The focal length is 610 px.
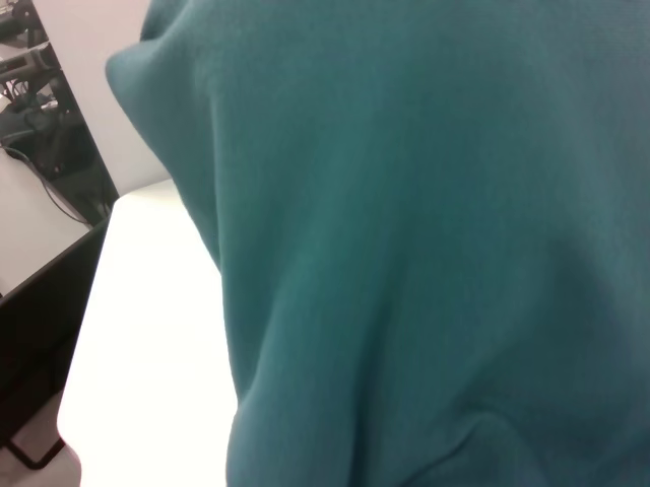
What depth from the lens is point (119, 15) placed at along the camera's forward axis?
665mm

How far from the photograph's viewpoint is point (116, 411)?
0.384 metres

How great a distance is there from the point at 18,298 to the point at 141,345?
27.2 cm

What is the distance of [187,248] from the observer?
56.2cm

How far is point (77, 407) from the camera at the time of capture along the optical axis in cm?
39.7

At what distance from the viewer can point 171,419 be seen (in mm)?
365

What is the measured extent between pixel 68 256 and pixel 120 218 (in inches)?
2.75

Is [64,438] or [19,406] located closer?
[64,438]

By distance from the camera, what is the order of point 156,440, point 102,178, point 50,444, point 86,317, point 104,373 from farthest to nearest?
point 102,178
point 50,444
point 86,317
point 104,373
point 156,440

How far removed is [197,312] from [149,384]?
74 mm

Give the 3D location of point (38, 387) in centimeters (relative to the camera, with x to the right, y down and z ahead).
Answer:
(-32.4, 15.7, 68.9)

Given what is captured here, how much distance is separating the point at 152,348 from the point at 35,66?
1.181 m

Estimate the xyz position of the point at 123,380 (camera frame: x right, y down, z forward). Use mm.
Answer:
(-137, 89, 409)

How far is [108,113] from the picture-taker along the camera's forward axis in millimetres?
704

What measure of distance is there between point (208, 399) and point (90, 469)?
7.3 centimetres

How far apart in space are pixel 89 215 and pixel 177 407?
1518mm

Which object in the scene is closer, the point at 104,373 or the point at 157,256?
the point at 104,373

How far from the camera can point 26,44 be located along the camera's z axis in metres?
1.381

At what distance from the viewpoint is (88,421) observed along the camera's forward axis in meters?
0.382

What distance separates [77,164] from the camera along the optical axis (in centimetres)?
166.6

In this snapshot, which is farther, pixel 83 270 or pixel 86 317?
pixel 83 270

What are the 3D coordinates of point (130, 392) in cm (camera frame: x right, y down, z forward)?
(-12.8, 9.4, 39.8)

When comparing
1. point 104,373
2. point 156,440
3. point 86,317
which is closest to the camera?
point 156,440
